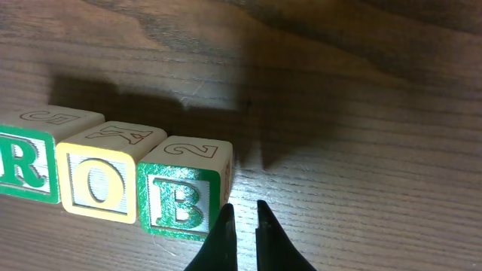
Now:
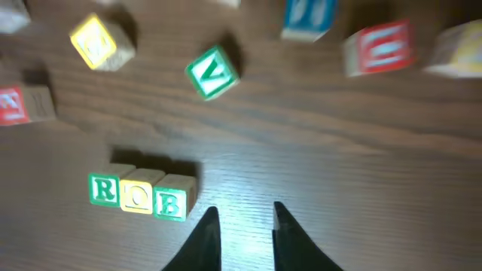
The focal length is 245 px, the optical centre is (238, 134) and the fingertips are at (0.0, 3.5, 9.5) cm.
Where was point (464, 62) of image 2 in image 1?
out of view
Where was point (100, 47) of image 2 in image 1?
out of view
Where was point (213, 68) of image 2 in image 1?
out of view
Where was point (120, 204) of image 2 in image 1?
[61, 198]
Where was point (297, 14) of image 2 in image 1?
out of view
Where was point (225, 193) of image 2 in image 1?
[285, 180]
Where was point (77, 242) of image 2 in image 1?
out of view
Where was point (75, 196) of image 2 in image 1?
out of view
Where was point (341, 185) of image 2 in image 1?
out of view
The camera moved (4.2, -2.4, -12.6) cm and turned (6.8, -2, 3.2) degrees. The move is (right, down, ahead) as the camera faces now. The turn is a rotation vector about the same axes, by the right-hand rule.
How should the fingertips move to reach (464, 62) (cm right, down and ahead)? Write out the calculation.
Match in image 1: out of view, so can't triangulate
Depth ~ 16.1 cm
Right of the camera ~ 15.0 cm
Down from the camera ~ -4.8 cm
From the fingertips = (right, down, depth) - fingertips = (15.0, -4.8, 16.1) - (0.0, 3.5, 9.5) = (15.0, -8.3, 6.6) cm
Would closing now pinch that exact spot? no
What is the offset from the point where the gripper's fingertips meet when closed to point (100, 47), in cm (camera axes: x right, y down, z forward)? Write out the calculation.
Match in image 1: out of view, so can't triangulate
Depth ~ 19.2 cm
Right of the camera = (x - centre x) * depth / focal length = (100 - 238) * 19.2 / 245 = -10.8 cm
Down from the camera = (y - centre y) * depth / focal length = (47 - 134) * 19.2 / 245 = -6.8 cm
From the fingertips = (right, down, depth) - fingertips = (-10.8, -6.8, 19.2) - (0.0, 3.5, 9.5) = (-10.8, -10.3, 9.7) cm
Would closing now pinch that exact spot? no
